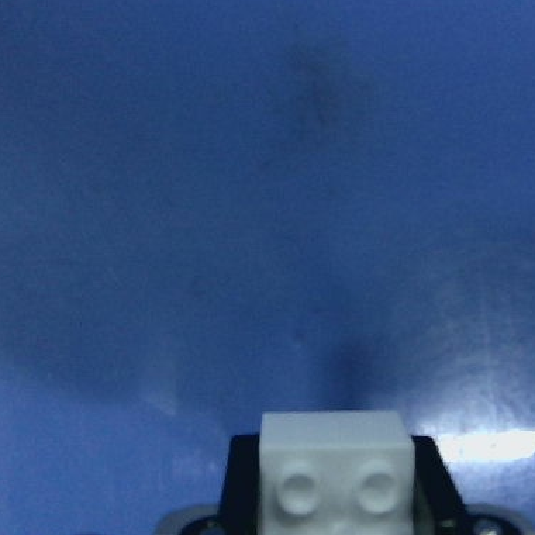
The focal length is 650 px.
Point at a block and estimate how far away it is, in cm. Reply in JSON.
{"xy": [335, 470], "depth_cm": 12.8}
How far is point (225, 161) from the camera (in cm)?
17.1
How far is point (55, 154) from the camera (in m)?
0.17
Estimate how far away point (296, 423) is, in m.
0.14
